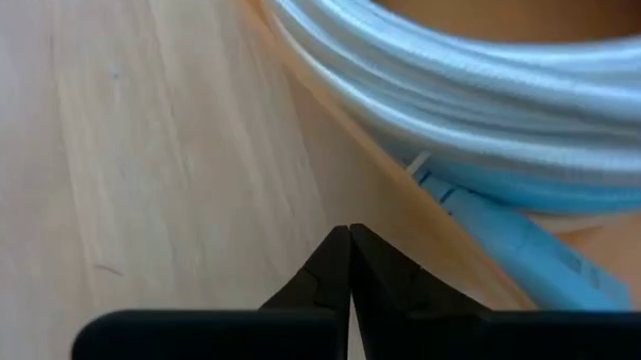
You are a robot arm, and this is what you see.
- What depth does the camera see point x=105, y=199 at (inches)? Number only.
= 4.5
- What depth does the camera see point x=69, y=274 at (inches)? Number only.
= 4.4
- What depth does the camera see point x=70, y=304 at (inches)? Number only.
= 4.3
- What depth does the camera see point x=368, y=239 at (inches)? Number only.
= 3.6
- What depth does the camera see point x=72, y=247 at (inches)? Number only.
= 4.4
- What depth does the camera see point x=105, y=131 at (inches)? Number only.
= 4.6
